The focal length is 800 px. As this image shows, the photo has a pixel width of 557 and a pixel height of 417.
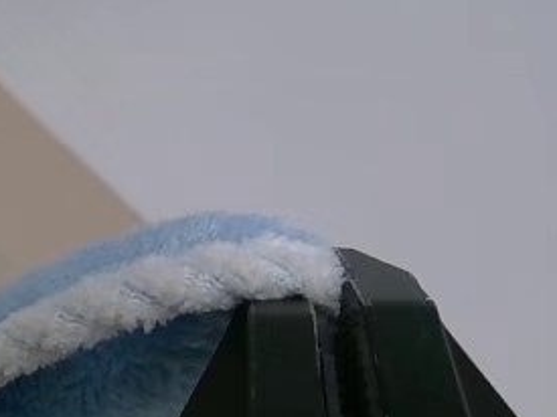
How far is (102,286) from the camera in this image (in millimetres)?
79

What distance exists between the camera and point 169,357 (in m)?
0.086

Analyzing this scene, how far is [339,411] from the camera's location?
0.073 metres

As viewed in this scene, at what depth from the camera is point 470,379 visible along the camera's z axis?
0.242ft

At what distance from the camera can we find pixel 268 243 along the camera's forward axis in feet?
0.277

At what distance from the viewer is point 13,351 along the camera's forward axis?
75mm

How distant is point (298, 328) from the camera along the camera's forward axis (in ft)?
0.249

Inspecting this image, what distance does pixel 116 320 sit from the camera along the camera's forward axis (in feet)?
0.256
